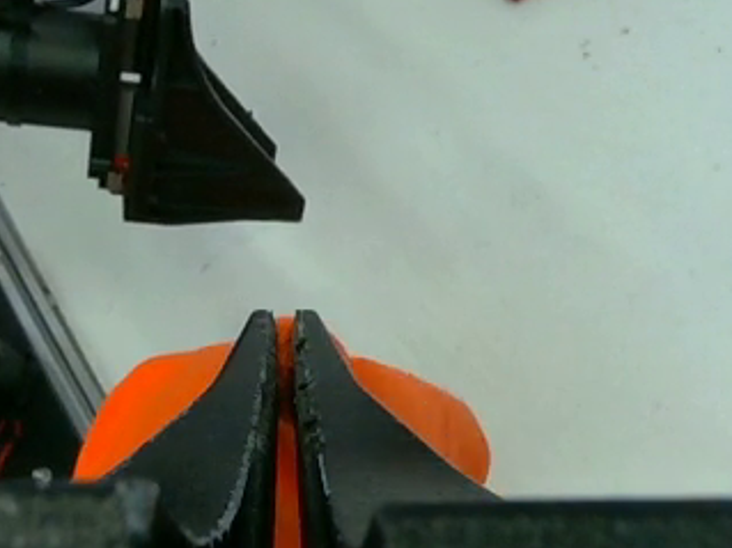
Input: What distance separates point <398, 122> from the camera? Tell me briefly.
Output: Somewhere near 723 millimetres.
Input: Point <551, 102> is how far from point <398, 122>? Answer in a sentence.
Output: It comes to 121 millimetres.
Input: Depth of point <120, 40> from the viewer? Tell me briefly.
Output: Roughly 375 millimetres from the viewpoint.
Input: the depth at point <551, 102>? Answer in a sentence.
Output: Its depth is about 706 millimetres.
